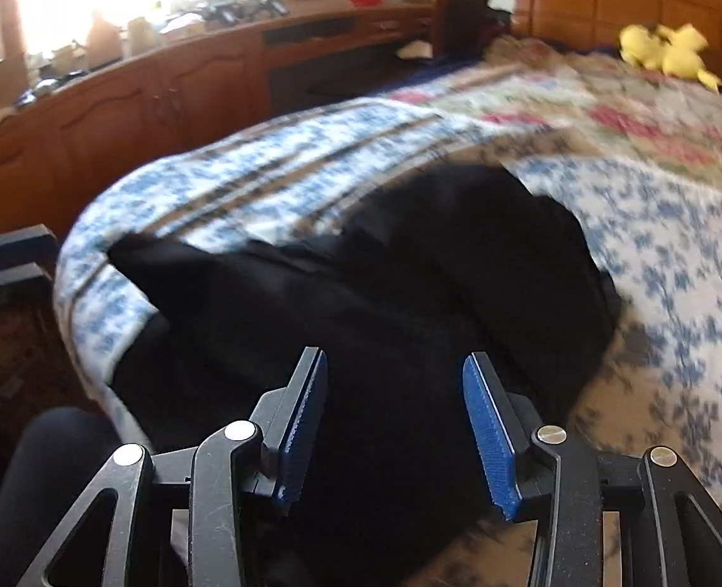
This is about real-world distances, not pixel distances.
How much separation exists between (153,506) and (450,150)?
0.601 m

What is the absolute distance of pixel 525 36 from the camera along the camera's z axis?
142.8cm

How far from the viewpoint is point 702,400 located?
0.220 m

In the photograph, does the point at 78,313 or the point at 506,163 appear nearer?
the point at 78,313

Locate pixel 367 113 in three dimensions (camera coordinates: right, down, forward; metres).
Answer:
(0.009, -0.403, 0.805)

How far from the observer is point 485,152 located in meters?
0.581

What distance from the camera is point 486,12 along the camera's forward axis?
1.279 metres

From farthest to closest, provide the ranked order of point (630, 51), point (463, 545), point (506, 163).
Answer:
1. point (630, 51)
2. point (506, 163)
3. point (463, 545)

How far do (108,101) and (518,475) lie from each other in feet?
3.932

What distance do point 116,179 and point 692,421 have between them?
1296mm

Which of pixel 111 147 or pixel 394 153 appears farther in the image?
pixel 111 147

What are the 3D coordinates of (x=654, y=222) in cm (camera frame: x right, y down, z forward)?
(40.4, -8.9, 41.5)

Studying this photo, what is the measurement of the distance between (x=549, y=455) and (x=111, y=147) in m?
1.200

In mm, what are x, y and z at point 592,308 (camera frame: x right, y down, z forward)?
(155, 13, 228)

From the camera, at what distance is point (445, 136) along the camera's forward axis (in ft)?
2.063

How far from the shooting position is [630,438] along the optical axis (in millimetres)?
219

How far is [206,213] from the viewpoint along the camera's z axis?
51.0cm

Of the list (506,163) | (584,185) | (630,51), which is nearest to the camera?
(584,185)

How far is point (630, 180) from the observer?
50.4cm

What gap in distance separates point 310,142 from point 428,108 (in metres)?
0.325

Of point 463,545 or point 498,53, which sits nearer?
point 463,545

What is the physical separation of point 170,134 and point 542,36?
5.431ft

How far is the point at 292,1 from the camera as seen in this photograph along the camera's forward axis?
144.8 centimetres
